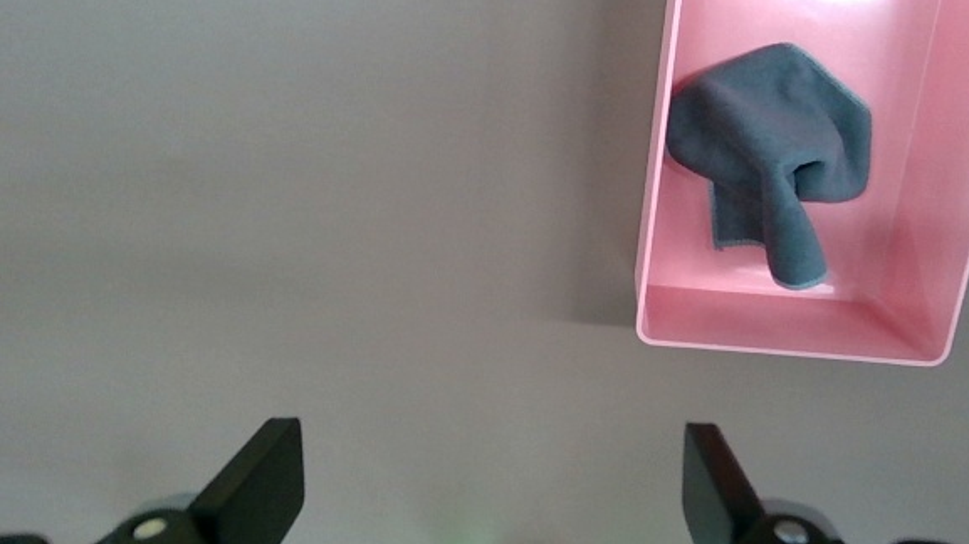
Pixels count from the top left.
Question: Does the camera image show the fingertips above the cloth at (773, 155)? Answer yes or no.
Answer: No

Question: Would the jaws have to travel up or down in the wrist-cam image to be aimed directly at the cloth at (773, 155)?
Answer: Up

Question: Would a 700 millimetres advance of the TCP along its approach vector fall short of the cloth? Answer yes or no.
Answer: No

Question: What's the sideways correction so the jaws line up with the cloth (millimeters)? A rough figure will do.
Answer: Right: 185 millimetres

